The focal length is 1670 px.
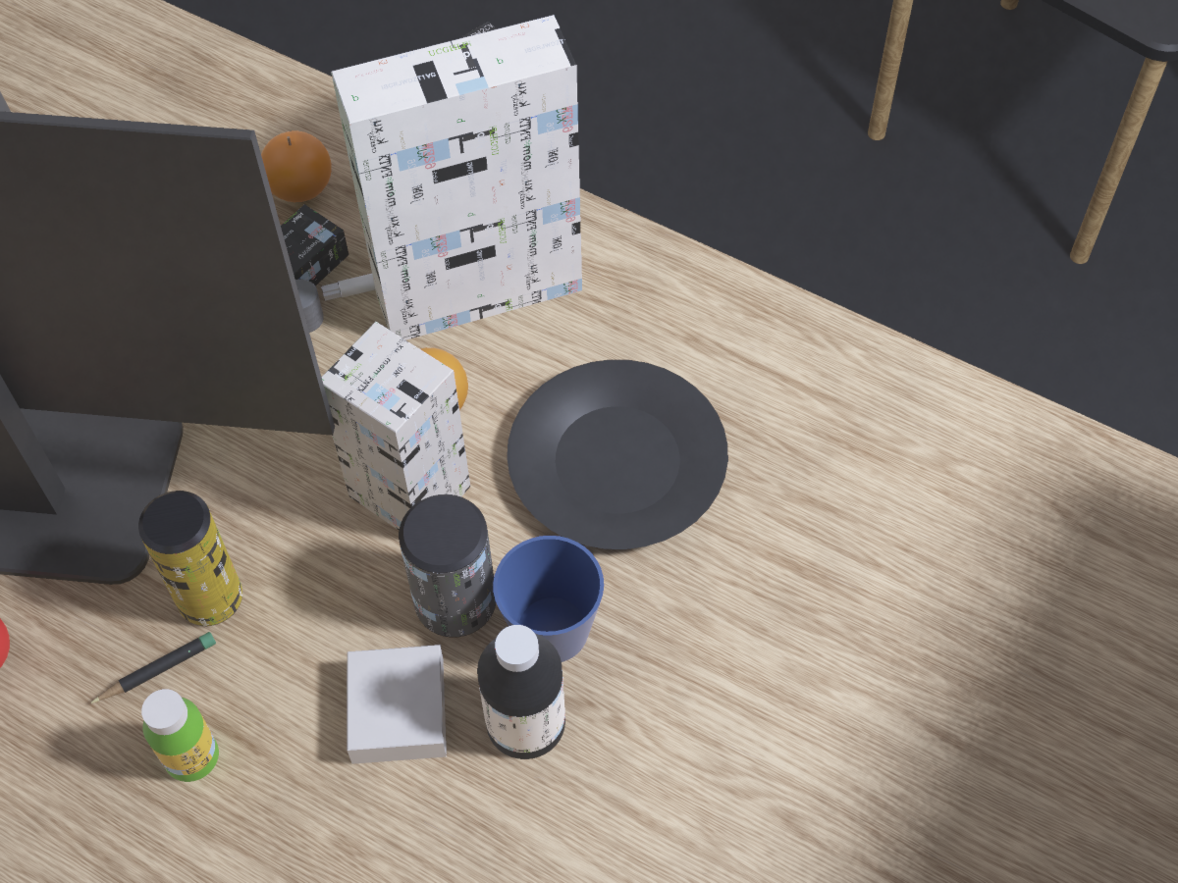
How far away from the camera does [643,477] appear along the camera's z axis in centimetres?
139.2

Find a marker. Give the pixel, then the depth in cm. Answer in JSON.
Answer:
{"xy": [159, 666], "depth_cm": 130.2}

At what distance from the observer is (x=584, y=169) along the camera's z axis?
2.645m

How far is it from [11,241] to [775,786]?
0.670 m

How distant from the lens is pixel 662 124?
2.692 m

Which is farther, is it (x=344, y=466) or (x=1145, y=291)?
(x=1145, y=291)

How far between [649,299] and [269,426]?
39.0 centimetres

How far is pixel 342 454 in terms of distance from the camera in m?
1.324

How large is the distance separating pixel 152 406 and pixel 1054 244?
1.688 m

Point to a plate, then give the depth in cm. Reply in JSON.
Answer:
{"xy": [617, 454], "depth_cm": 140.4}

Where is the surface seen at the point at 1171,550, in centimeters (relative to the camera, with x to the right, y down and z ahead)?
(47.4, 8.9, 135.5)

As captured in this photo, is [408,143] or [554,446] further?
[554,446]

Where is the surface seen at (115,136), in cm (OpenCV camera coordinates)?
(-28.1, -18.1, 99.1)

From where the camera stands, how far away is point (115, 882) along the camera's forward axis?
1.225 m

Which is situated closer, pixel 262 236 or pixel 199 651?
pixel 262 236

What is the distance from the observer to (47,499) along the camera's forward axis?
4.435 feet

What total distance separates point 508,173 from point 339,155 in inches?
12.28

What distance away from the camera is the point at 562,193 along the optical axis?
1.373 m

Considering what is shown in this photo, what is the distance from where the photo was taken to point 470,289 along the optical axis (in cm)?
144.1
